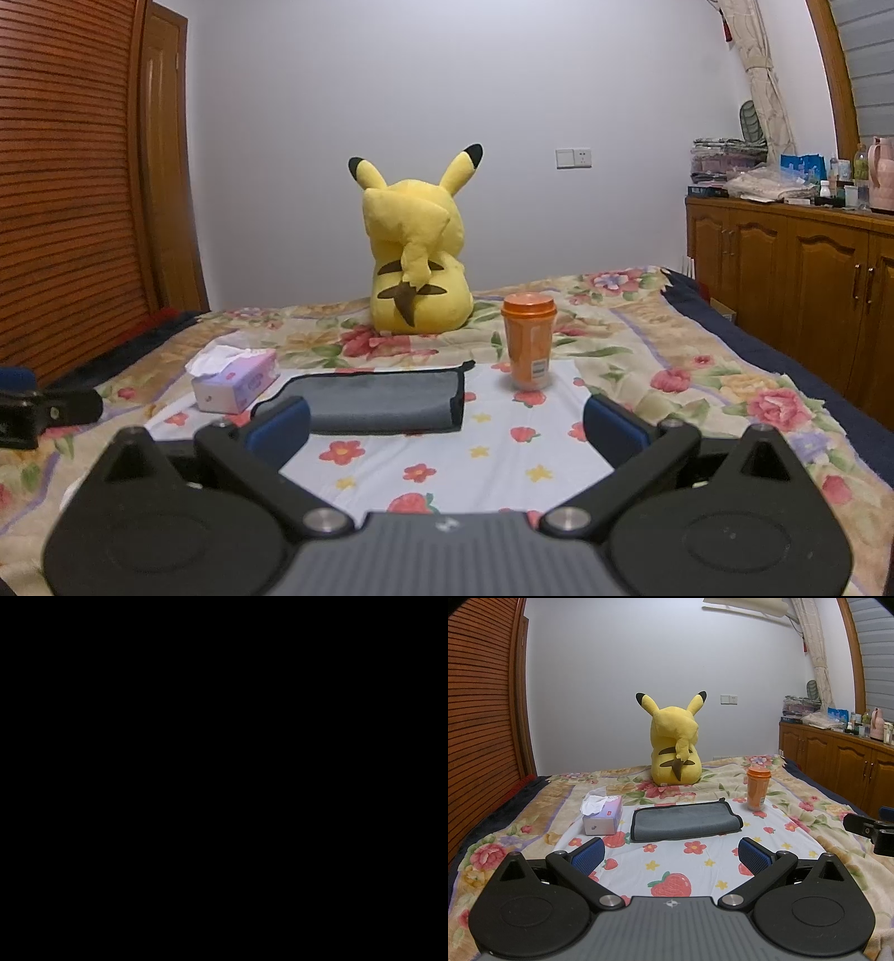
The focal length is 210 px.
[INFO] the yellow plush toy at pixel <675, 749> distance from the spot at <639, 665> (feet): 4
[INFO] the spot at <624, 752> to the spot at <577, 883> dist (feet): 6
[INFO] the orange cup at pixel <758, 788> range from camera (feet): 2
[INFO] measured distance the spot at <539, 750> to the tissue box at pixel <603, 816> (feet): 6
